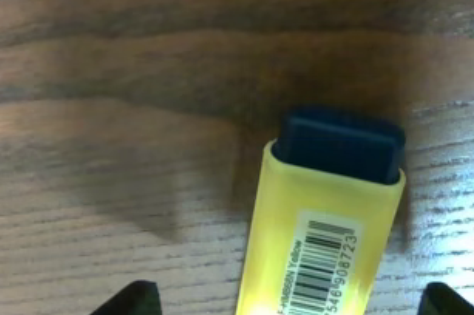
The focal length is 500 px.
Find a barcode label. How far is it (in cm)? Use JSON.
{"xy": [328, 241], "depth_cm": 8.9}
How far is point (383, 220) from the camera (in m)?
0.088
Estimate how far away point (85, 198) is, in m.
0.109
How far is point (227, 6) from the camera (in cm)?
9.1
